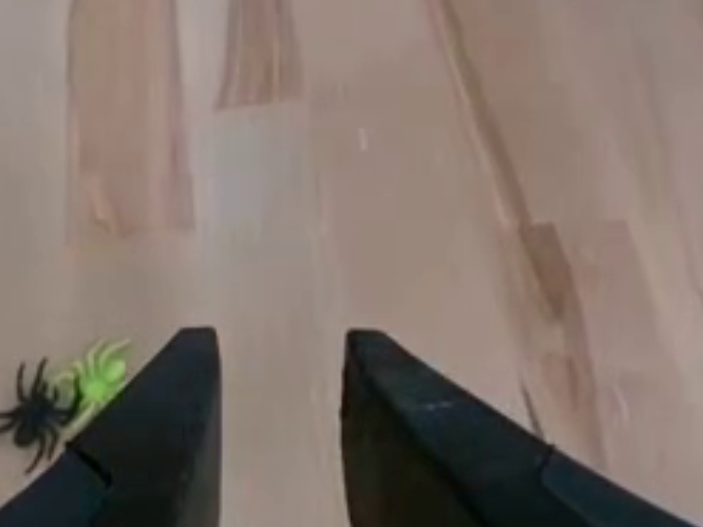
Distance between the surface at column 212, row 249 and the surface at column 547, row 246 please
Roughly is fine.
=> 4 inches
I want to know how far the surface at column 320, row 89 is from the camera. Roughly is fine.
=> 13 inches
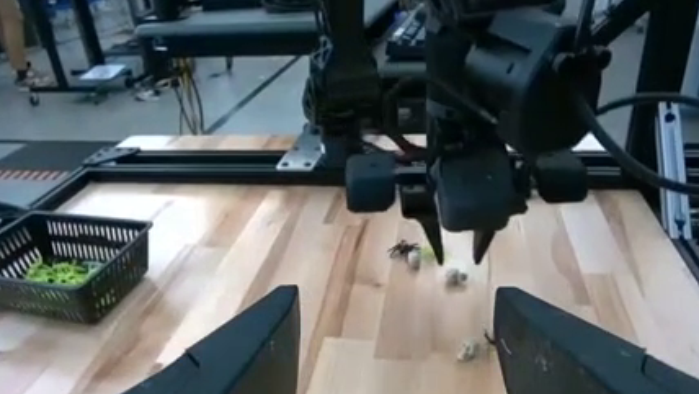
Distance between the surface at column 84, row 133 and the surface at column 77, row 280 please
Roughly is fine.
=> 131 inches
I want to know how far the surface at column 90, row 345 is from the camera. Roughly is fine.
=> 17 inches
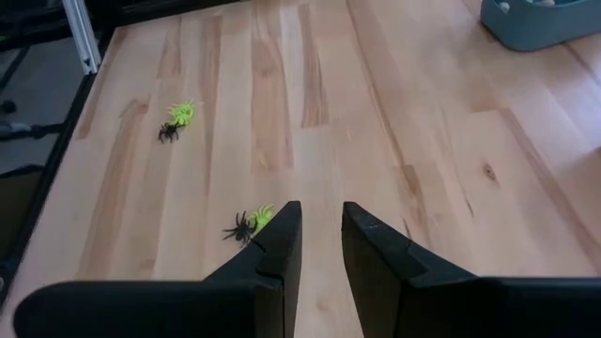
Distance between the surface at column 279, row 104 and the surface at column 516, row 132 please
Roughly is fine.
=> 9 inches
I want to know how far the surface at column 553, row 266 is from the camera. Roughly is fine.
=> 9 inches
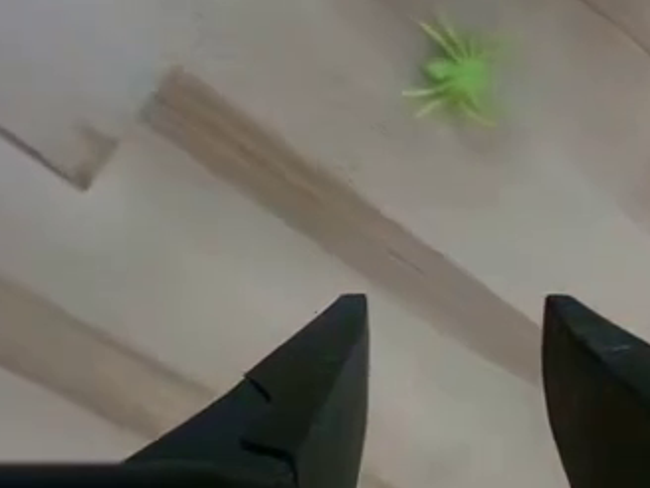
Distance between the surface at column 316, row 106 and the surface at column 413, row 391 please
Roughly is fine.
=> 4 inches
I want to know how far the surface at column 619, row 447 is from the camera. Roughly is fine.
=> 3 inches
